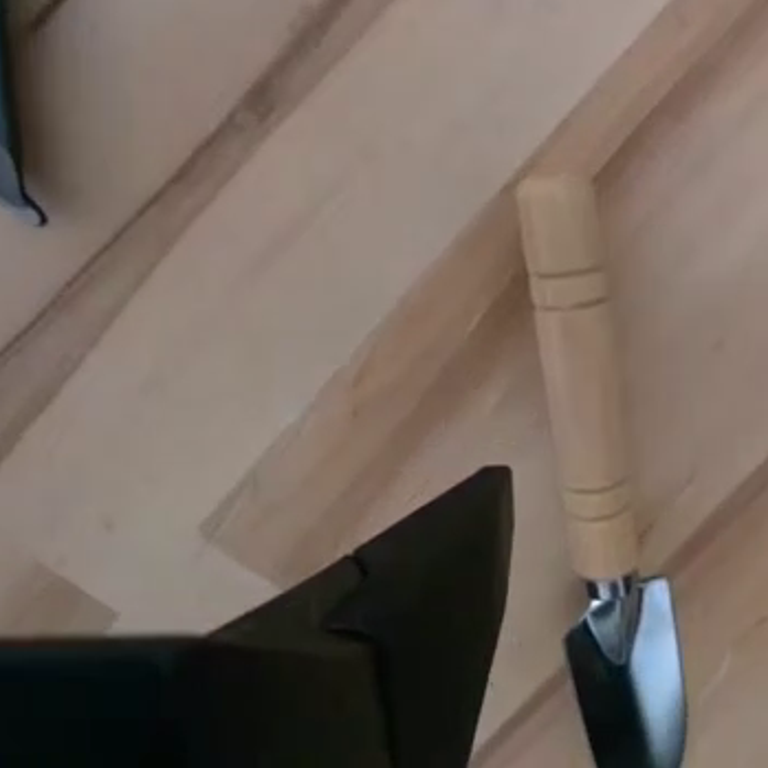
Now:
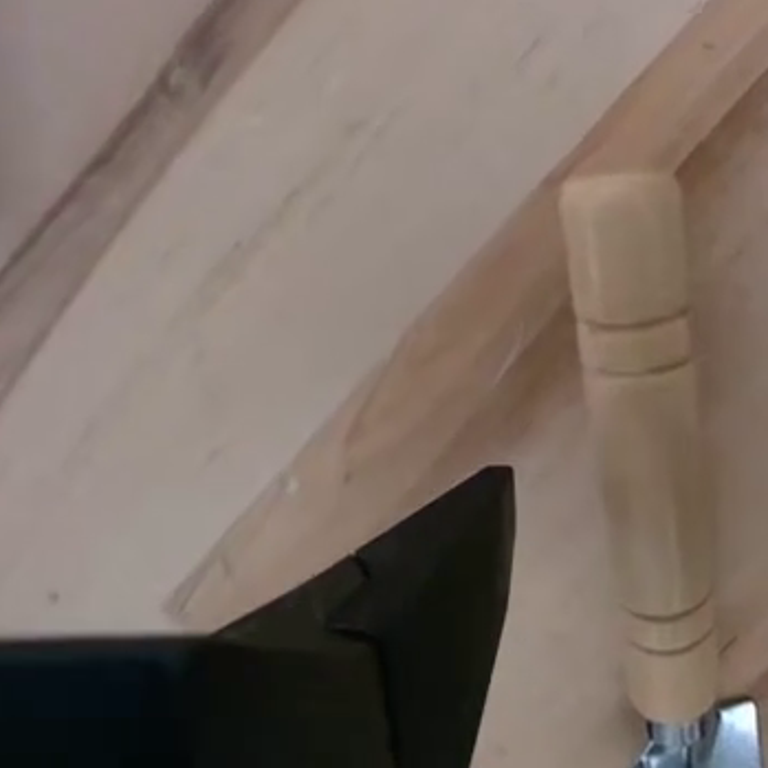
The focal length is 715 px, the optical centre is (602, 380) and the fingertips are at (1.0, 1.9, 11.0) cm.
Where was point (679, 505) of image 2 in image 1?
[602, 402]
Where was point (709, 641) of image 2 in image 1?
[628, 514]
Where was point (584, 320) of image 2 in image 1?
[533, 273]
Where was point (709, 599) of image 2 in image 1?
[627, 481]
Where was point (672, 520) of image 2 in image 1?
[597, 414]
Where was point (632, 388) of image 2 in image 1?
[568, 318]
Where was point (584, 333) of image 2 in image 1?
[534, 282]
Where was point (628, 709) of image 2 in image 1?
[572, 583]
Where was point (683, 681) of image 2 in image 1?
[608, 543]
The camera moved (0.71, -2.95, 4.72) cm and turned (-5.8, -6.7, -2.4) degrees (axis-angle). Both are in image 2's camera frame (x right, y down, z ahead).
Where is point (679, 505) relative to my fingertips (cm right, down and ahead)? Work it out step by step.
In image 1: (602, 402)
Lens distortion: small
Without the rotation = (602, 402) rotated by (5.8, 6.7, 2.4) degrees = (687, 331)
Shift in y = 331 − 505 = -174 px
Pixels from centre = 331 − 380 = -49 px
Depth = (focal length × move down − pixels from centre × move ahead) / shift = (715 × (-2.95) − (-49) × 4.72) / (-174) = (-2109.25 − (-231.28)) / (-174) = -1877.97 / (-174) = 10.8 cm
Right of the camera = (x − centre x) × depth / focal length = (679 − 602) × 10.8 / 715 = 1.2 cm
Down from the camera = (y − centre y) × depth / focal length = (505 − 380) × 10.8 / 715 = 1.9 cm
From the fingertips = (right, down, depth) − fingertips = (1.2, 1.9, 10.8) − (1.0, 1.9, 11.0) = (0.2, 0.0, -0.2) cm
Between the fingers? yes
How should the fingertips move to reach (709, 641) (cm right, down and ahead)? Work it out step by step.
In image 1: (628, 514)
Lens distortion: small
Without the rotation = (628, 514) rotated by (5.8, 6.7, 2.4) degrees = (707, 444)
Shift in y = 444 − 641 = -197 px
Pixels from centre = 444 − 380 = 64 px
Depth = (focal length × move down − pixels from centre × move ahead) / shift = (715 × (-2.95) − 64 × 4.72) / (-197) = (-2109.25 − 302.08) / (-197) = -2411.33 / (-197) = 12.2 cm
Right of the camera = (x − centre x) × depth / focal length = (709 − 602) × 12.2 / 715 = 1.8 cm
Down from the camera = (y − centre y) × depth / focal length = (641 − 380) × 12.2 / 715 = 4.5 cm
From the fingertips = (right, down, depth) − fingertips = (1.8, 4.5, 12.2) − (1.0, 1.9, 11.0) = (0.8, 2.6, 1.2) cm
Between the fingers? no
